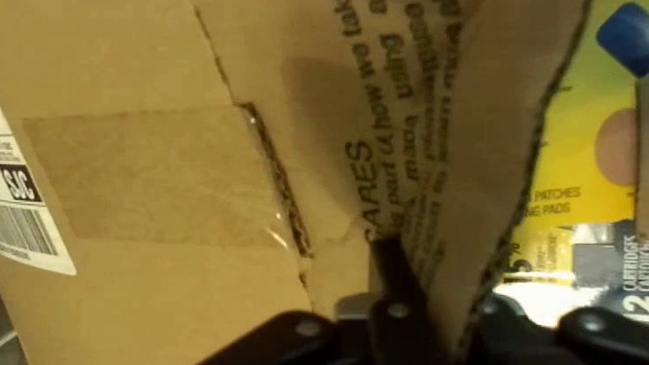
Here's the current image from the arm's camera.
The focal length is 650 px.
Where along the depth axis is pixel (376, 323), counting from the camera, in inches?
4.8 in
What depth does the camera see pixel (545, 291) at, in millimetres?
259 mm
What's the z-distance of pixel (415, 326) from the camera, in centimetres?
12.1 cm
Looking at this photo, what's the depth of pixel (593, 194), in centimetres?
21.7 cm
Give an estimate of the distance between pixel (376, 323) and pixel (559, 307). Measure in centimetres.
16.4 cm
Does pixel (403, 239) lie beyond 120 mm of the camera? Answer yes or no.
yes
